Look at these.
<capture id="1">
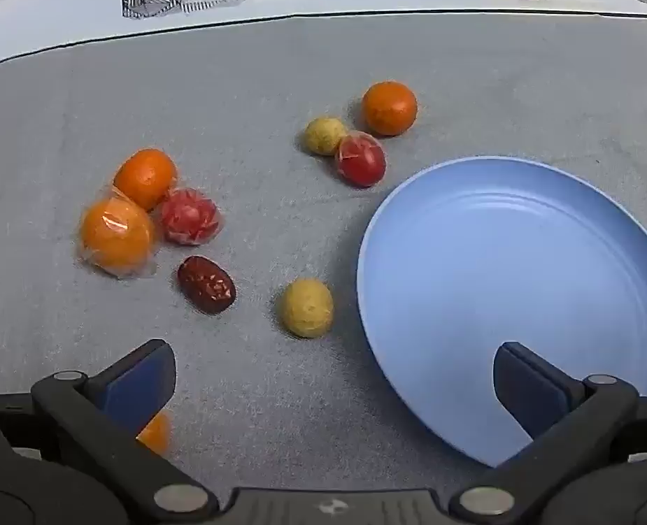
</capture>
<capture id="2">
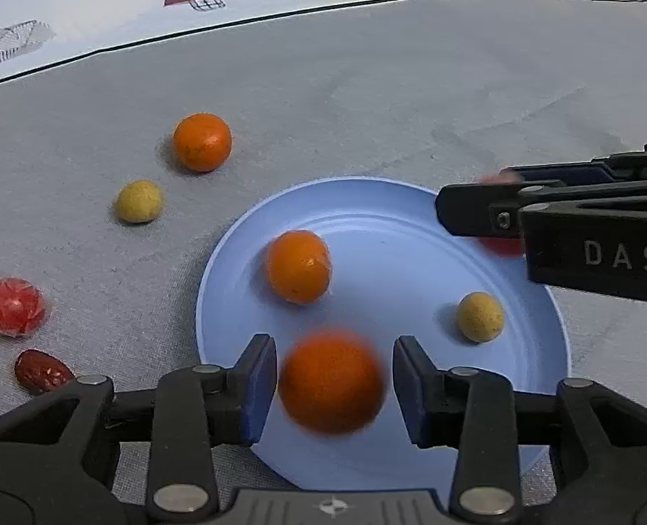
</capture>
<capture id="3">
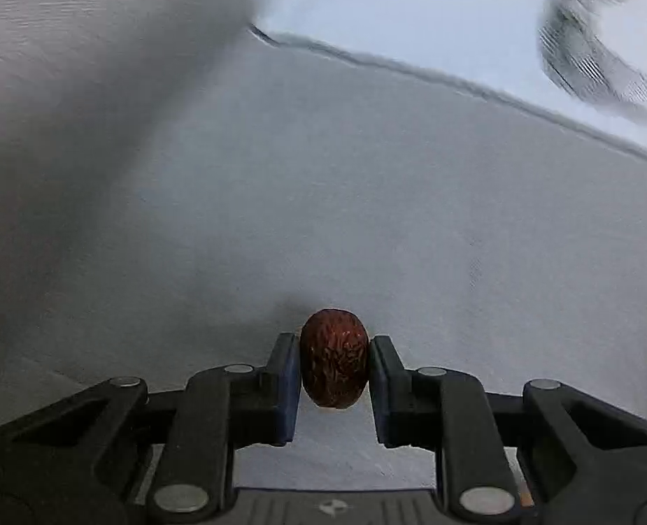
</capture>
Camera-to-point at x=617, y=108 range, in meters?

The point at x=617, y=108 sits about 0.300 m away.

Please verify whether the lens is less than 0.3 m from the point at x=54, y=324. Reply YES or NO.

YES

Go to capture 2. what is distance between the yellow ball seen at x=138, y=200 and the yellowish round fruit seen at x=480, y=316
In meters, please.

About 0.207 m apart.

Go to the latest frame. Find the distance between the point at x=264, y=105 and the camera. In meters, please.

Depth: 0.256 m.

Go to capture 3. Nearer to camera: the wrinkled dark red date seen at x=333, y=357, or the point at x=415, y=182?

I'd say the wrinkled dark red date seen at x=333, y=357.

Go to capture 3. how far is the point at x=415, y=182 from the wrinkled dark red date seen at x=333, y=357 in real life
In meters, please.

My estimate is 0.133 m.

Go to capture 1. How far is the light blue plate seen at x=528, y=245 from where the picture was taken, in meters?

Roughly 0.301 m.

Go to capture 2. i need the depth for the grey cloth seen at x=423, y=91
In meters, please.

The depth is 0.432 m.

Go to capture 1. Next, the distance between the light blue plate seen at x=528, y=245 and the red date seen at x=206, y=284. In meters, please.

About 0.190 m.

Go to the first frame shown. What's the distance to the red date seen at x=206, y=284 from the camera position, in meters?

Its depth is about 0.256 m.

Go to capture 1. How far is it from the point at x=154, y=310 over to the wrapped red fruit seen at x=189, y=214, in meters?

They're about 0.054 m apart.

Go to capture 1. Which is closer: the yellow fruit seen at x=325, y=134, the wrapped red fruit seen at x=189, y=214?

The wrapped red fruit is in front.

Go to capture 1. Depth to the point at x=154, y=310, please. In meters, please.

It's about 0.261 m away.

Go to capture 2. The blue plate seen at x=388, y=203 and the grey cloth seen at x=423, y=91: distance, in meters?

Just about 0.164 m.

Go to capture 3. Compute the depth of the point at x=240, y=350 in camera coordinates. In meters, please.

It's roughly 0.206 m from the lens.

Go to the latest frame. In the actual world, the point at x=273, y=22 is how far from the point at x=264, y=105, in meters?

That's roughly 0.063 m.

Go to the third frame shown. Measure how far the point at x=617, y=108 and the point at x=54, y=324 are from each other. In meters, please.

My estimate is 0.349 m.

